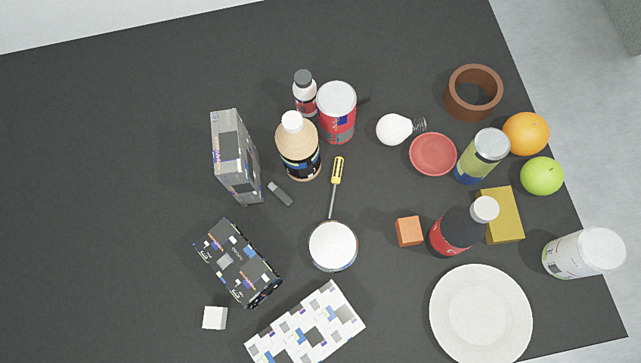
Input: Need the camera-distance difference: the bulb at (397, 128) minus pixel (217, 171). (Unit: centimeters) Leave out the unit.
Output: 14.3
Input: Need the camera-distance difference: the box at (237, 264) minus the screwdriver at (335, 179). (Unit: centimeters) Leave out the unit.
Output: -10.0
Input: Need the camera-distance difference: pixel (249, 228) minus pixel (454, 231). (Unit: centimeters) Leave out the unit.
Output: 17.3
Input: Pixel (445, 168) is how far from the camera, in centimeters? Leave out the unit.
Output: 75.2
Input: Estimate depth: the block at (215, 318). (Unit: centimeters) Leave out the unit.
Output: 67.2
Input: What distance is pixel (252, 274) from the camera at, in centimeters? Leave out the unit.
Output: 64.4
